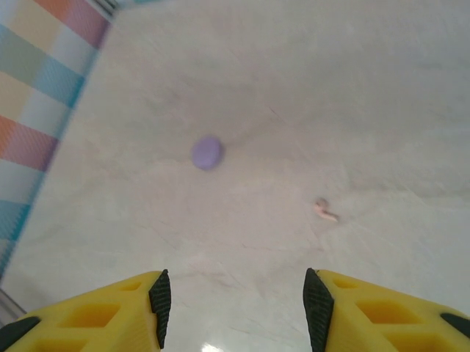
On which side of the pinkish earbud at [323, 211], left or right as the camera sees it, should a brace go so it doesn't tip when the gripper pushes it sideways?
right
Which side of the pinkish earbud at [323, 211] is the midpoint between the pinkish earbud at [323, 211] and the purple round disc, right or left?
left
